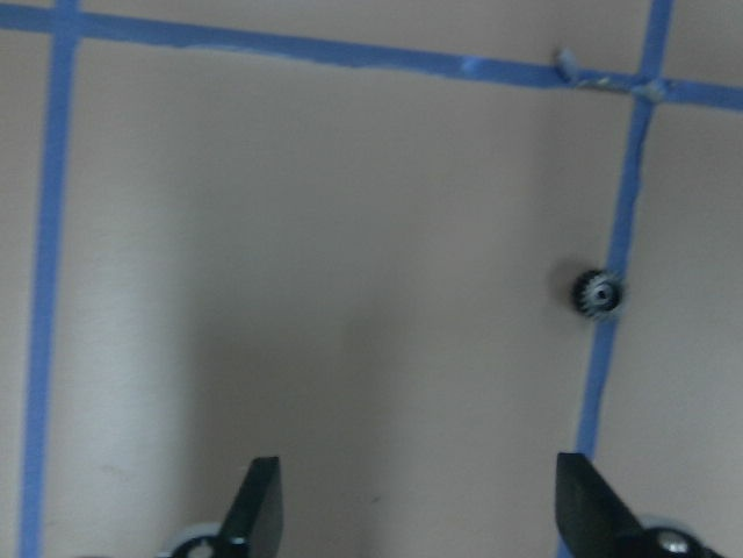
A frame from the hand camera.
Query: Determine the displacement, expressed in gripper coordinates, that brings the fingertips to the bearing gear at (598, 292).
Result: 0.089 meters right, 0.042 meters up, 0.091 meters forward.
